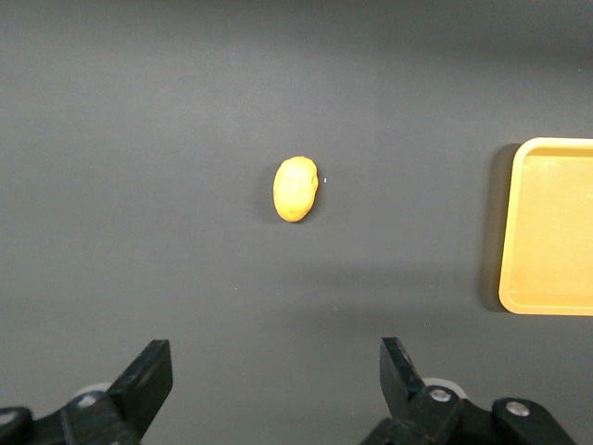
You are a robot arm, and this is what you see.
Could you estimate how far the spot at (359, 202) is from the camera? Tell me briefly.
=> About 54.6 centimetres.
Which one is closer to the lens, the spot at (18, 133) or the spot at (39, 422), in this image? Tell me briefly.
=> The spot at (39, 422) is closer.
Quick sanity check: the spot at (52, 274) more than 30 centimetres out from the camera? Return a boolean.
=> true
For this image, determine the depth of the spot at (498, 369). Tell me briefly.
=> It's about 58.0 centimetres away.
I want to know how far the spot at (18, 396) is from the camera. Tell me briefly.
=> The camera is 58.6 centimetres from the spot at (18, 396).
